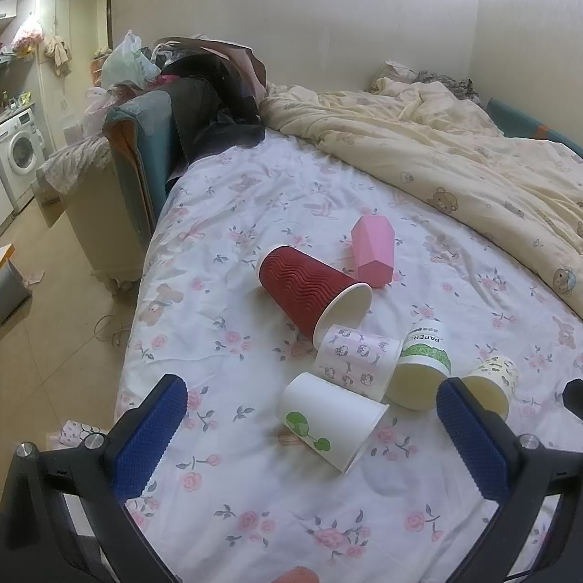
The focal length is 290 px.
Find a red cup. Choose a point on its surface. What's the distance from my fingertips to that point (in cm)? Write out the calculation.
Where the fingertips would meet: pixel (310, 370), depth ≈ 13.1 cm
Red cup: pixel (318, 296), depth ≈ 28.5 cm
Ahead = object depth - fingertip depth = 28.5 - 13.1 = 15.4 cm
Right of the fingertips ≈ 0.7 cm
Down from the fingertips ≈ -3.2 cm
Total distance = sqrt(ahead^2 + right^2 + down^2) = sqrt(15.4^2 + 0.7^2 + (-3.2)^2) = 15.7 cm
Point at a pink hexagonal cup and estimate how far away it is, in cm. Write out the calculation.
Location: (374, 232)
Opposite edges: (353, 250), (393, 250)
Span in pixels = 393 - 353 = 40 px
Real span ≈ 5.6 cm
Distance from the camera = focal length * real span / span in pixels = 290 * 5.6 / 40 = 40.6 cm
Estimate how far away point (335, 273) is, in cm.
30.6
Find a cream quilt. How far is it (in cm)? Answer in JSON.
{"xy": [527, 193], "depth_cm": 55.1}
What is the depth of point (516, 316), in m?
0.37
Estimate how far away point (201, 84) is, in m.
0.69
